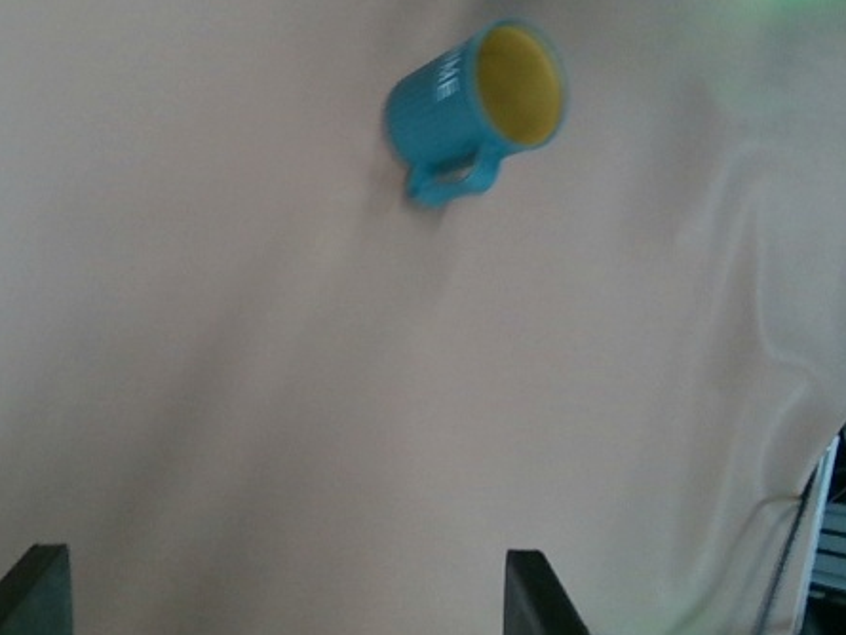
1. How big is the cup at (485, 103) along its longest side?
4.7 inches
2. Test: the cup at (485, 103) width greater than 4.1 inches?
no
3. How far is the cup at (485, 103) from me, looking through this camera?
18.7 inches
